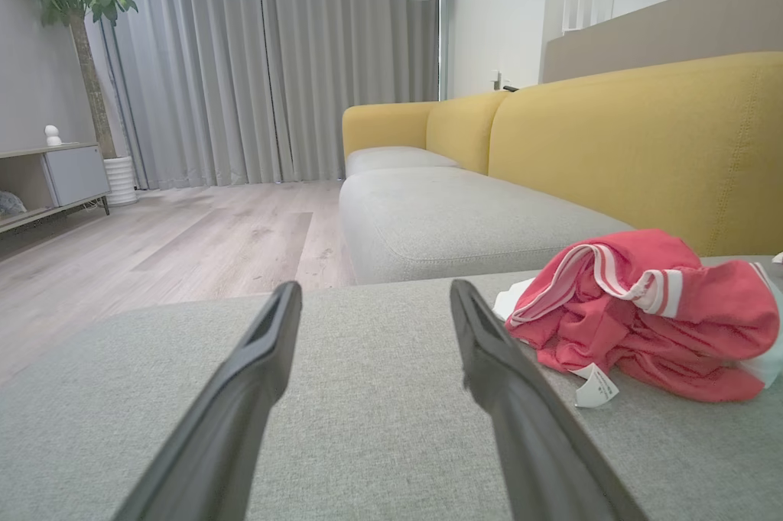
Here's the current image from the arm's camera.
the garment located at (626, 308) grip opening (cm): 11
farther from viewpoint the cushion located at (439, 221) vs the garment located at (626, 308): cushion
